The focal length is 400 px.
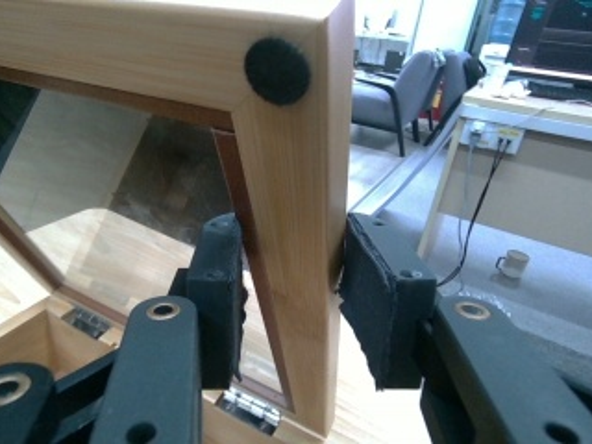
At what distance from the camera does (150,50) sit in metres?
0.066

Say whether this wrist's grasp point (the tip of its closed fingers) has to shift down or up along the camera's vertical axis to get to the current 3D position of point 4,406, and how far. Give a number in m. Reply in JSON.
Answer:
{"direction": "down", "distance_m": 0.018}

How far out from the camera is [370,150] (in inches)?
133.33

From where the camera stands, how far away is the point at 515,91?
58.73 inches

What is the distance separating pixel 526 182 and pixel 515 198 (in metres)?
0.066

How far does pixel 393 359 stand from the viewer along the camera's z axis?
0.080m

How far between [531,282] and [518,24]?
1.052m

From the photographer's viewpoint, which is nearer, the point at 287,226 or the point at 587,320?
the point at 287,226

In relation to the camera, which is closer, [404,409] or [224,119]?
[224,119]

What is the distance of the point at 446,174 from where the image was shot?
1.495 metres

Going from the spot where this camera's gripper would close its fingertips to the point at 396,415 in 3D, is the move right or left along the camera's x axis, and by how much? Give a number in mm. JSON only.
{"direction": "right", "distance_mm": 82}

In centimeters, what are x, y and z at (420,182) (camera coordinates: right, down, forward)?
(84.1, -27.1, 281.2)

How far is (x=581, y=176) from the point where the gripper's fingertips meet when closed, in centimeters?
150.0

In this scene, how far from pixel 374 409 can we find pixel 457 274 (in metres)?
1.595

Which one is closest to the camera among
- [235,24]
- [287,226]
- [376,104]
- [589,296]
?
[235,24]

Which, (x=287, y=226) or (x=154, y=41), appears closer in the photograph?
(x=154, y=41)

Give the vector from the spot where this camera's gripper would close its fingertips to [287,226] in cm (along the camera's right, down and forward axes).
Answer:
(-0.1, -0.5, -2.6)

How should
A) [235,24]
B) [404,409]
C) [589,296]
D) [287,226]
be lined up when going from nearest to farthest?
1. [235,24]
2. [287,226]
3. [404,409]
4. [589,296]

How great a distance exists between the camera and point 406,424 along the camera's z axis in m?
0.327

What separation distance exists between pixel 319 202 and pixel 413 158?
3389 mm

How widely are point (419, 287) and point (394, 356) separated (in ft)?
0.051

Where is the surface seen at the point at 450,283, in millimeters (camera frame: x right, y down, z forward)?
(648, 262, 1757)

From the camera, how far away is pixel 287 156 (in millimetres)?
73

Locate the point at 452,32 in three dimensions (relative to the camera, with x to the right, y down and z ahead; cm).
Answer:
(161.8, -197.9, 431.8)

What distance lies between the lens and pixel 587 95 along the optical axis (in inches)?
59.10

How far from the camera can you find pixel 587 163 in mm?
1297

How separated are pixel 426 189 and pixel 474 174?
125.1cm
